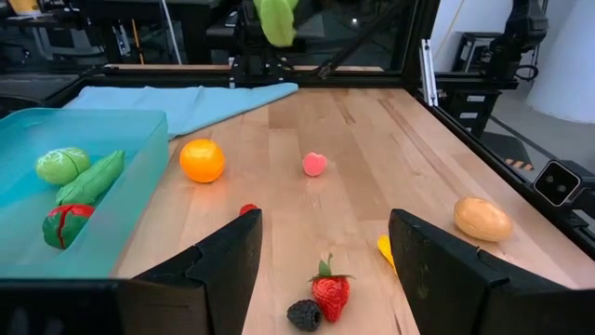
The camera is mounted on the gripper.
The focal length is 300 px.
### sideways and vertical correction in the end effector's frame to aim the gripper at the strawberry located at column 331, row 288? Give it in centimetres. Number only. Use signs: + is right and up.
1.5, -11.7

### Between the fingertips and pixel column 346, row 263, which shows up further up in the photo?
the fingertips

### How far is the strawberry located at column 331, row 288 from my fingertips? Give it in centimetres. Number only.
15.4

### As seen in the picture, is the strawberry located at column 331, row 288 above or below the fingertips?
below

